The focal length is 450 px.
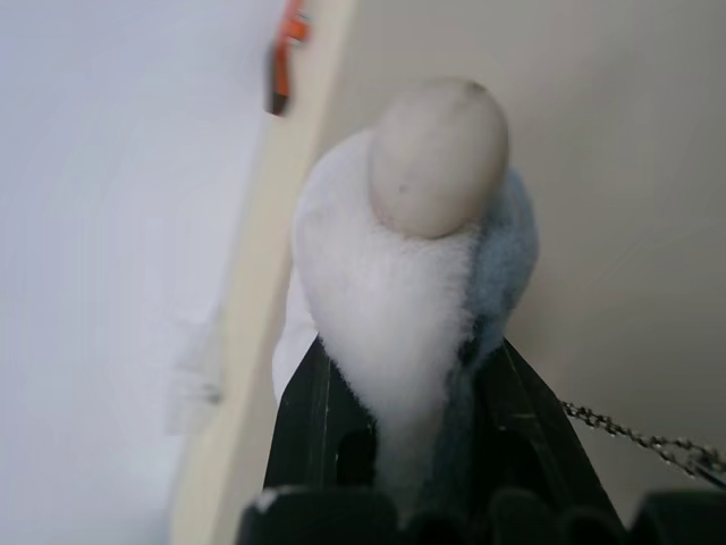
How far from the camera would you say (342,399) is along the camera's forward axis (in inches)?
2.46

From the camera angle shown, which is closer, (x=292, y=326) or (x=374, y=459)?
(x=374, y=459)

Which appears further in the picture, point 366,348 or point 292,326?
point 292,326

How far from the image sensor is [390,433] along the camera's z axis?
61 millimetres

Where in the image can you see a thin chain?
(635, 435)

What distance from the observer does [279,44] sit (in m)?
0.546

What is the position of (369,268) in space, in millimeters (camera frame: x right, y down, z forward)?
(1, -1, 61)

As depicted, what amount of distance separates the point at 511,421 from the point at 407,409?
0.57 inches

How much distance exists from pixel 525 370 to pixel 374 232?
0.032 m

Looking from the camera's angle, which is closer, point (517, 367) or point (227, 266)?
point (517, 367)

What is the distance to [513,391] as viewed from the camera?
6.5 centimetres

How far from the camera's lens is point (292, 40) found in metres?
0.536

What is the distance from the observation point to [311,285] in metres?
0.066

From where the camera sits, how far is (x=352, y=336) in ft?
0.203

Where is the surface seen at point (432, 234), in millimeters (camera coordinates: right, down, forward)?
(9, -5, 59)

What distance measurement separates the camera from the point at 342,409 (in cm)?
6.1

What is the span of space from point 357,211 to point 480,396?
3.3cm
